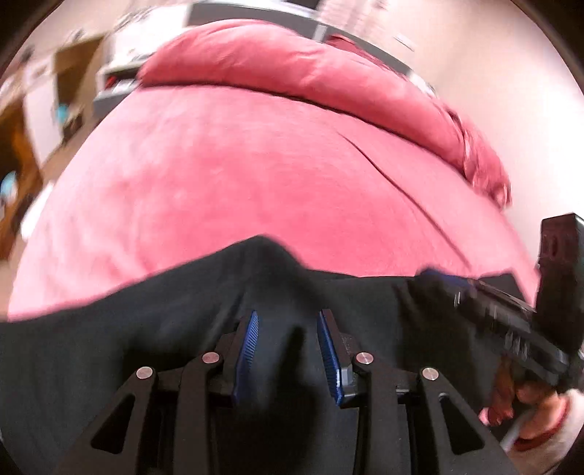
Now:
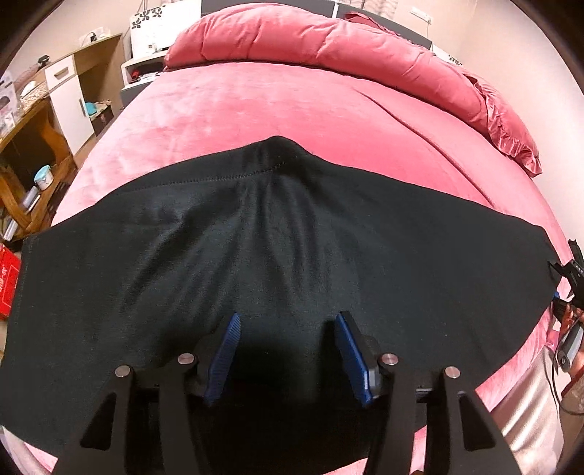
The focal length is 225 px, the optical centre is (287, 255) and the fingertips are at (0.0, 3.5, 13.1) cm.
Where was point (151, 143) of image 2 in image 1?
[114, 204]
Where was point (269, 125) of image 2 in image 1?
[250, 195]
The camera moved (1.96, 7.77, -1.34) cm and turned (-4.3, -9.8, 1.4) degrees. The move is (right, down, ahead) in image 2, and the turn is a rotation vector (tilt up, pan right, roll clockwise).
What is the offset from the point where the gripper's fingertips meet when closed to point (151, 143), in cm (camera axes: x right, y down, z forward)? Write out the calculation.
Match in image 1: (114, 204)
Lens distortion: too large to triangulate
Depth by eye ≈ 22.1 cm
Right of the camera ≈ -17.2 cm
Down from the camera ≈ -14.2 cm
Offset = (right, down, depth) - fingertips = (-17.2, -14.2, 22.1) - (0.0, 3.5, 13.1) = (-17.2, -17.7, 9.0) cm
Would closing now pinch that exact spot? no
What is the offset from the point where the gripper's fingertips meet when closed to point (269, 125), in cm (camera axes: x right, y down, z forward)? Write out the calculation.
Match in image 1: (250, 195)
Lens distortion: too large to triangulate
Depth by eye ≈ 24.6 cm
Right of the camera ≈ -2.1 cm
Down from the camera ≈ -16.1 cm
Offset = (right, down, depth) - fingertips = (-2.1, -16.1, 24.6) - (0.0, 3.5, 13.1) = (-2.1, -19.6, 11.5) cm
Would closing now pinch that exact spot? no
